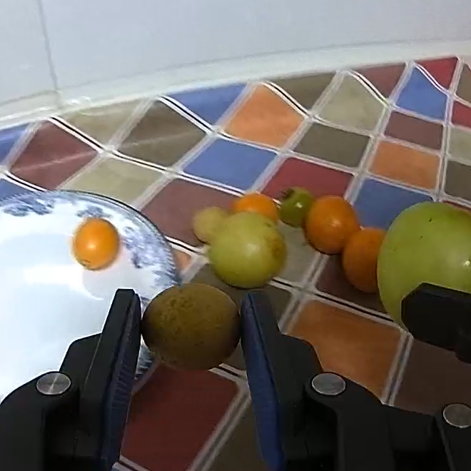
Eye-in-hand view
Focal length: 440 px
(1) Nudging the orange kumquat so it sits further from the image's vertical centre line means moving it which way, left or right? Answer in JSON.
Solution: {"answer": "left"}
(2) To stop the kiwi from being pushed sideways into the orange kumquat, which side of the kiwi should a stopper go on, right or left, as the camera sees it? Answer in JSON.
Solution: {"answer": "left"}
